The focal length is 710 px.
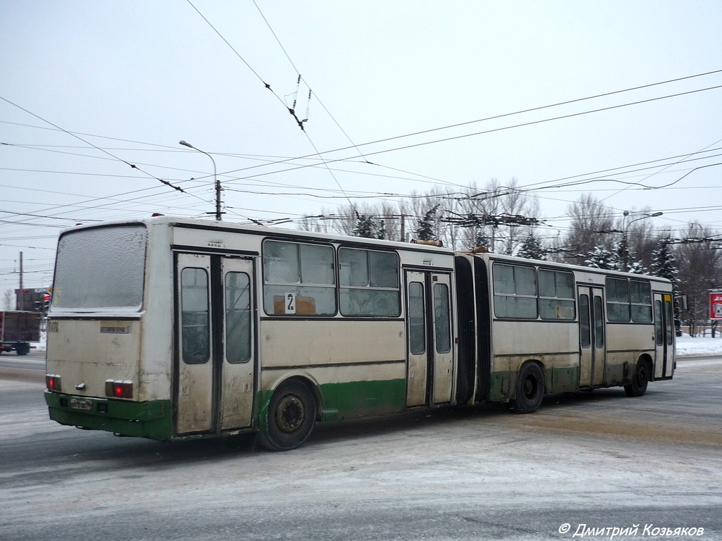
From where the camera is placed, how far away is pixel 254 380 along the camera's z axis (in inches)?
354

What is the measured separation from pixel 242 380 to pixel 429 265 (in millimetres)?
4502

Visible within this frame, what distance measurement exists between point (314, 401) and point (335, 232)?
41396 mm

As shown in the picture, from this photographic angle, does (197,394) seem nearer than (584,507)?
No

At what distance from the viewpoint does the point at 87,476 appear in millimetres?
7766

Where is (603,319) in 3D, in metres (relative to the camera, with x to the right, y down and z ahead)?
(5.67, 1.15, 16.67)

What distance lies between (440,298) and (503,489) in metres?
5.46

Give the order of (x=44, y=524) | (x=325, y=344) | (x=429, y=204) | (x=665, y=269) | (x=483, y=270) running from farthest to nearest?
(x=665, y=269) > (x=429, y=204) > (x=483, y=270) > (x=325, y=344) > (x=44, y=524)

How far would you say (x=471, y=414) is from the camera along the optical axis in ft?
45.5

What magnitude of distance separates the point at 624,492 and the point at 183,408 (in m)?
4.83

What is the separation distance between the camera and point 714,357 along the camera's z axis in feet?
131

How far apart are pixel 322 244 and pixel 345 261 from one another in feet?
1.64

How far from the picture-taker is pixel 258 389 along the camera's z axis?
9.02 metres

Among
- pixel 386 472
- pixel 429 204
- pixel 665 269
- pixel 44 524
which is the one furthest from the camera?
pixel 665 269

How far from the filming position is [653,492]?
23.5 ft

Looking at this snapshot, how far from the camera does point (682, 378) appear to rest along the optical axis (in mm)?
24156

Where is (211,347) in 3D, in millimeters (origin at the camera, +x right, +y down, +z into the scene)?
(-1795, 929, 8570)

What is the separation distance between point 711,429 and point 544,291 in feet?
13.7

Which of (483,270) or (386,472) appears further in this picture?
(483,270)

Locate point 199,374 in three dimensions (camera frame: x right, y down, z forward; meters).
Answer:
(-1.90, 1.23, 8.39)

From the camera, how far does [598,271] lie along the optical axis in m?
17.0

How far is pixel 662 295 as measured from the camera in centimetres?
1948

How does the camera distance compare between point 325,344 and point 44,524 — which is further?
point 325,344
